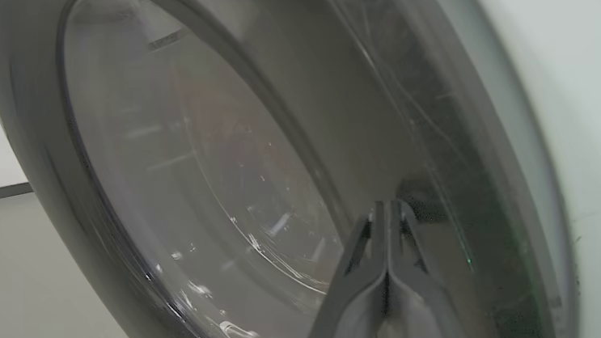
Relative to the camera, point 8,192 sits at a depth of 1691 mm.
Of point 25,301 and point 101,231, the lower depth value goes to point 101,231.
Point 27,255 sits 1248 mm from the camera.
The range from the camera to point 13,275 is 1173 mm.
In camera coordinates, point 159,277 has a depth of 372 mm.
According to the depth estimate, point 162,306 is 376 mm from the camera.
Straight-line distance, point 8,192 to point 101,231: 1625 mm.
